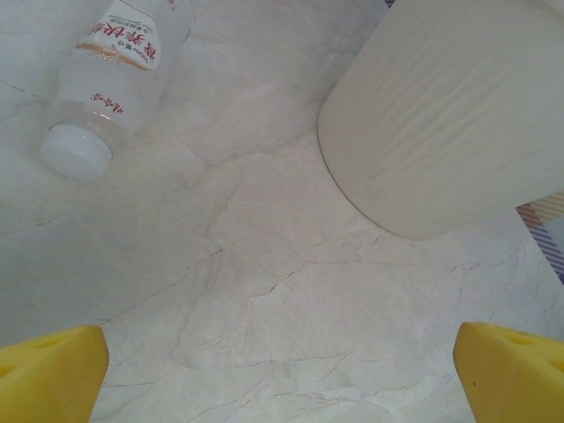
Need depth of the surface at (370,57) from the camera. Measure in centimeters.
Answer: 31.1 centimeters.
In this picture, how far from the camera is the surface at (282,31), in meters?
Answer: 0.453 meters.
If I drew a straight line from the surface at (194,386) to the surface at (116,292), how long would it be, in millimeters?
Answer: 83 millimeters.
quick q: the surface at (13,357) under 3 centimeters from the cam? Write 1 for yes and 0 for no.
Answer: 0
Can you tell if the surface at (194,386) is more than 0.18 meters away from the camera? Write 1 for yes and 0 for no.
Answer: 1
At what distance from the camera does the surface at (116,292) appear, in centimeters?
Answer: 23.6 centimeters.
